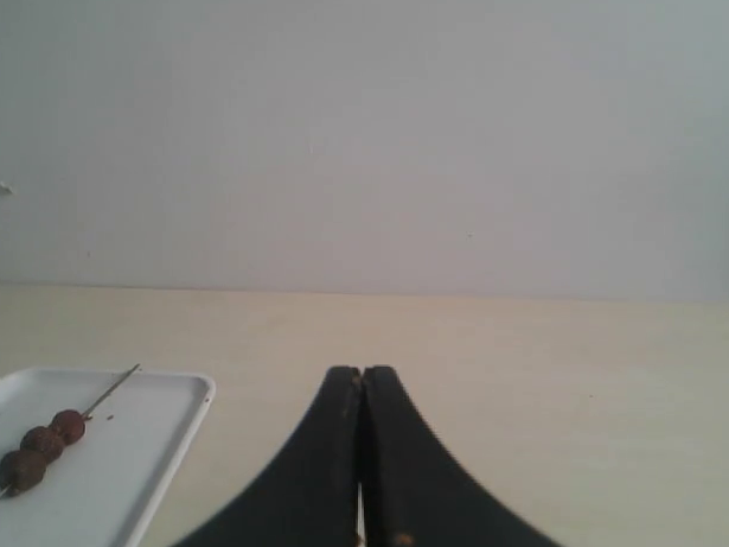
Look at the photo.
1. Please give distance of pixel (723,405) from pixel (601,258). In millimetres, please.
About 204 millimeters.
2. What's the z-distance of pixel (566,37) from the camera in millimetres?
About 558 millimeters.
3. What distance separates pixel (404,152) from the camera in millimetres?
About 619 millimeters.
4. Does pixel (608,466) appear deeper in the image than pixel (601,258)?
No.
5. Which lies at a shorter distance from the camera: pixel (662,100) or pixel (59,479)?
Pixel (59,479).
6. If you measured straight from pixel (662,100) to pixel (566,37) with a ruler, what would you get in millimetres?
About 117 millimeters.
